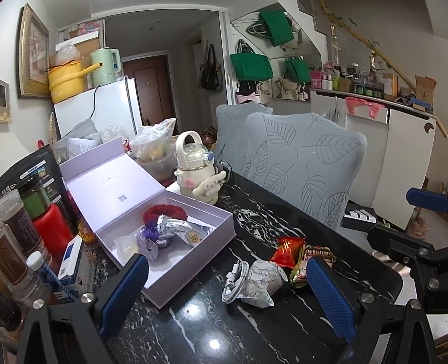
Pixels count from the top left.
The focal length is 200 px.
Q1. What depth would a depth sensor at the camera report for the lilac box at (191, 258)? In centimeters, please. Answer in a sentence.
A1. The lilac box at (191, 258) appears at a camera distance of 31.0 centimeters.

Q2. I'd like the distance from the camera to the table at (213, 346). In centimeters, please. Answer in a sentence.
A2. The table at (213, 346) appears at a camera distance of 20.5 centimeters.

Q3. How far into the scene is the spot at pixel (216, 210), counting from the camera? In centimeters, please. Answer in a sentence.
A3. The distance between the lens and the spot at pixel (216, 210) is 41.7 centimeters.

